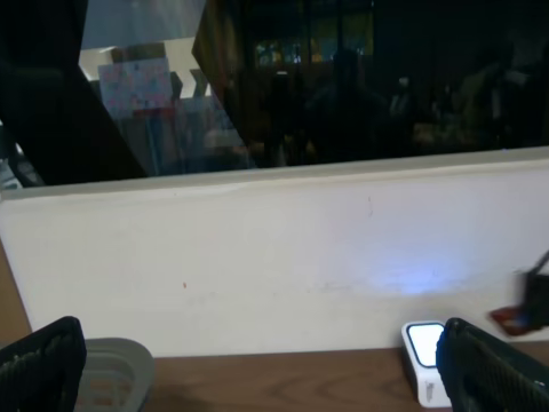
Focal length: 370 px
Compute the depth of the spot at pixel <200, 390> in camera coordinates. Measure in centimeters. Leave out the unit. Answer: 68
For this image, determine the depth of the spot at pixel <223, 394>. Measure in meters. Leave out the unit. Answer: 0.67
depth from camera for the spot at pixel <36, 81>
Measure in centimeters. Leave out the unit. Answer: 65
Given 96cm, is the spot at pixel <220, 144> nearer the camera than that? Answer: Yes
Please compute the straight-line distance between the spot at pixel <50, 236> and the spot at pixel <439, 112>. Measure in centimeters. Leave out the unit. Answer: 75
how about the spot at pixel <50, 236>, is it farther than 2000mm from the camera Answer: No
